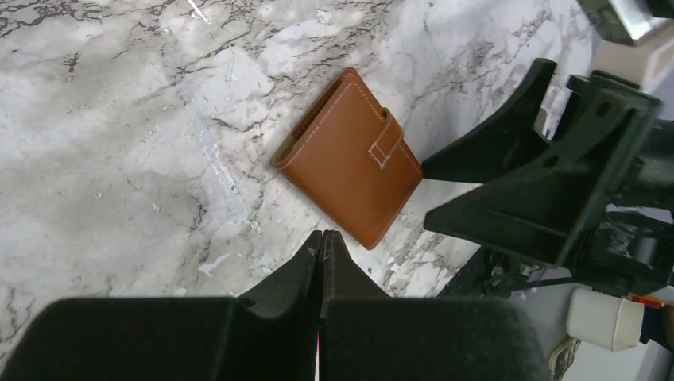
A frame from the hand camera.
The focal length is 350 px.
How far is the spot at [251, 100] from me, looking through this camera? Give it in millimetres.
It's 185 millimetres away.
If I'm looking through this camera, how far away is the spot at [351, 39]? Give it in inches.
Looks like 8.7 inches.
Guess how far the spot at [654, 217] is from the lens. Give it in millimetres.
The camera is 367 millimetres from the spot at [654, 217].
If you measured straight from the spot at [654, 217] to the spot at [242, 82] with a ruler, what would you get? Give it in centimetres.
Roughly 44.0 centimetres in a straight line.
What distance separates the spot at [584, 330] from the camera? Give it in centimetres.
It's 67.6 centimetres away.
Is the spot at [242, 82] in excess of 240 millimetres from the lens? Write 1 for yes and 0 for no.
0
